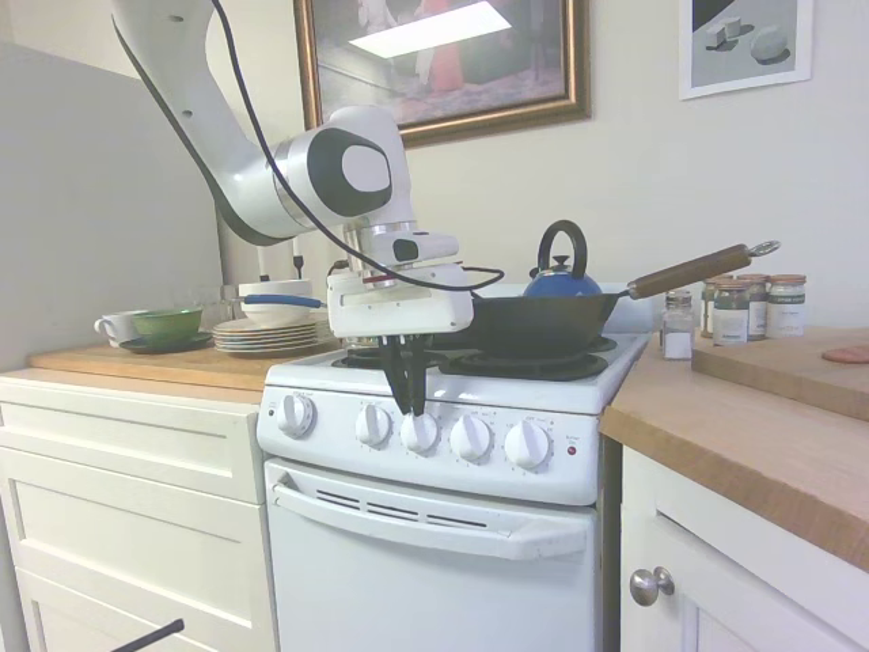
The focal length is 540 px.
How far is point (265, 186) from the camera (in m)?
0.522
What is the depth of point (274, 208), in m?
0.528
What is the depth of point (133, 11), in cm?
42.3
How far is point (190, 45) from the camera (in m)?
0.475
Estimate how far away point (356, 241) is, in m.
0.592
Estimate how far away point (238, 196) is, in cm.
54.3
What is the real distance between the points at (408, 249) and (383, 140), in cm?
12.1
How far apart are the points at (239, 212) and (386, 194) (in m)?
0.151
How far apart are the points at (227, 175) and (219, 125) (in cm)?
4.8
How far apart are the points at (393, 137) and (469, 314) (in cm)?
21.1
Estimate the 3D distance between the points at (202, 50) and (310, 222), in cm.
18.2
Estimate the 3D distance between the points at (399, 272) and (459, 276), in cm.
6.5
